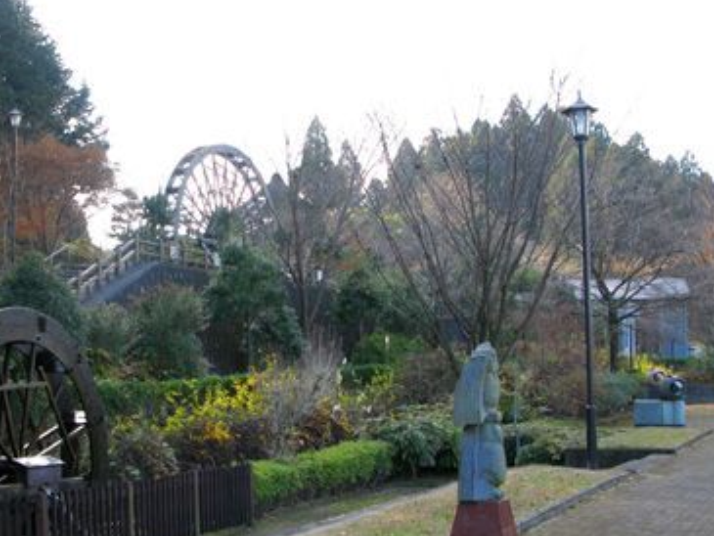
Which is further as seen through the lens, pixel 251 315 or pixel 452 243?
pixel 251 315

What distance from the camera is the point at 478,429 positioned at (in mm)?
8977

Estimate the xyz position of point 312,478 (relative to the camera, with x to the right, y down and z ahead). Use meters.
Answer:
(-0.74, 3.49, 18.60)

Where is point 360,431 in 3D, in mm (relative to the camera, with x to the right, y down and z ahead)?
(79, 3306, 22804)

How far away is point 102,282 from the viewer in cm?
3639

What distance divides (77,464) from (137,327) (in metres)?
11.9

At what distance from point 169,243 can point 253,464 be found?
2639 centimetres

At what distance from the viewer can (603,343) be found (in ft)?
127

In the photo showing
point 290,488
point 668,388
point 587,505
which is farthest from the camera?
point 668,388

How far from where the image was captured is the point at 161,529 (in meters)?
13.8

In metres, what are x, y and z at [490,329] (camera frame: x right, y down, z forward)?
(2.15, 1.01, 18.57)

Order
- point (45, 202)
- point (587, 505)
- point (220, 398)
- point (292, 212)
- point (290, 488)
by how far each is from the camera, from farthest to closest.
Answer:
point (45, 202) → point (292, 212) → point (220, 398) → point (290, 488) → point (587, 505)

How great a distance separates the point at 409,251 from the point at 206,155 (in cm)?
2548

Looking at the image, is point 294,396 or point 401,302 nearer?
point 294,396

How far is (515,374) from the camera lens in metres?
26.8

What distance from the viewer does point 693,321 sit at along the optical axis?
51.0m

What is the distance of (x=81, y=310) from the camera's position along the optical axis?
75.9 ft

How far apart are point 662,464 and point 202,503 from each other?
27.8 feet

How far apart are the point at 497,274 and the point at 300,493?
4.83 meters

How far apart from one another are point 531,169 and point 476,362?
10100mm

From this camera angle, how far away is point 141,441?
17164mm

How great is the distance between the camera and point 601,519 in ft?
42.5

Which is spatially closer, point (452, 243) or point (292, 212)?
point (452, 243)
